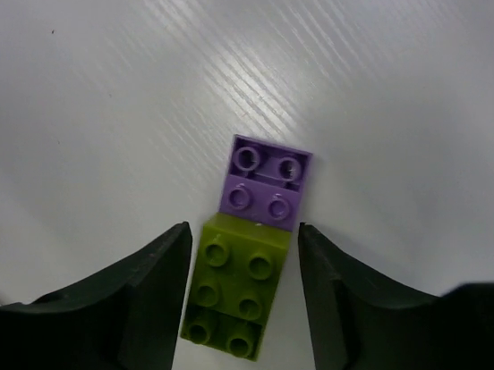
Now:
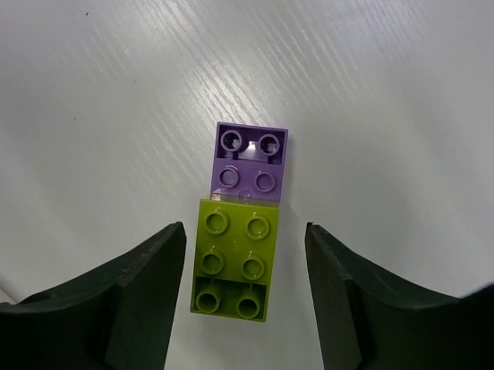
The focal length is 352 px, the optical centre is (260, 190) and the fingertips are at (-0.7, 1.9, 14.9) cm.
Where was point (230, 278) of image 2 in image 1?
[225, 311]
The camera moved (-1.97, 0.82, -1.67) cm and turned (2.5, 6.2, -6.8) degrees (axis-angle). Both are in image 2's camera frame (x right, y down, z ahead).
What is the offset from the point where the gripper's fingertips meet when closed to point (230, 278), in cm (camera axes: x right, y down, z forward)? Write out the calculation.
In image 1: (225, 311)
Lens distortion: small
With the camera's turn undone = (225, 311) rotated by (-2.5, -6.2, 6.8) degrees = (170, 323)
Disparity in x = 170 − 230 = -60 px
Pixels from centre = 170 − 260 = -90 px
Depth = (focal length × move right − pixels from centre × move ahead) ÷ disparity = (352 × (-1.97) − (-90) × (-1.67)) ÷ (-60) = (-693.44 − 150.3) ÷ (-60) = -843.74 ÷ (-60) = 14.1 cm
Right of the camera = (x − centre x) × depth ÷ focal length = (230 − 260) × 14.1 ÷ 352 = -1.2 cm
Down from the camera = (y − centre y) × depth ÷ focal length = (278 − 190) × 14.1 ÷ 352 = 3.5 cm
Offset = (right, down, depth) − fingertips = (-1.2, 3.5, 14.1) − (-0.7, 1.9, 14.9) = (-0.5, 1.6, -0.8) cm
Between the fingers? yes
